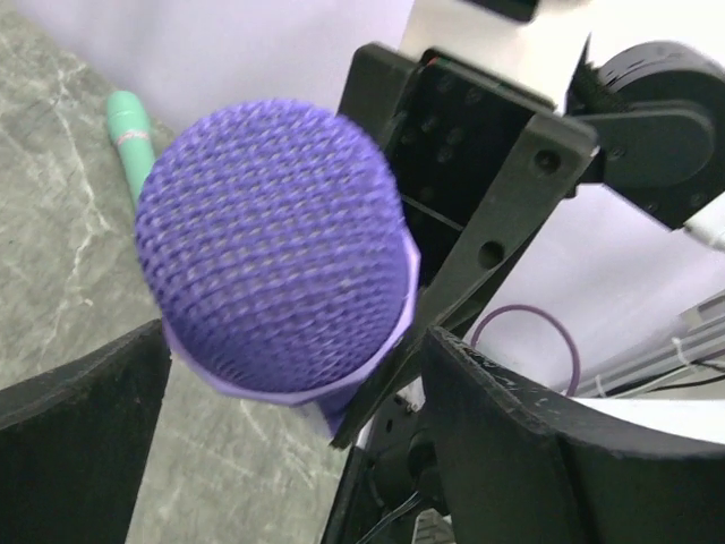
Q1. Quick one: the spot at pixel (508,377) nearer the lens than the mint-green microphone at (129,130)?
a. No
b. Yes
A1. b. Yes

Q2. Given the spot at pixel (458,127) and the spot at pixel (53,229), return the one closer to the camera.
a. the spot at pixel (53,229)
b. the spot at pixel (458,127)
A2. b. the spot at pixel (458,127)

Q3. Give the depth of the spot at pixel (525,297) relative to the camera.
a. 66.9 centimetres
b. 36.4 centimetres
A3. a. 66.9 centimetres

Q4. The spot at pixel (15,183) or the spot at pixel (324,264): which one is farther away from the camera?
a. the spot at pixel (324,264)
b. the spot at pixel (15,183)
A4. b. the spot at pixel (15,183)

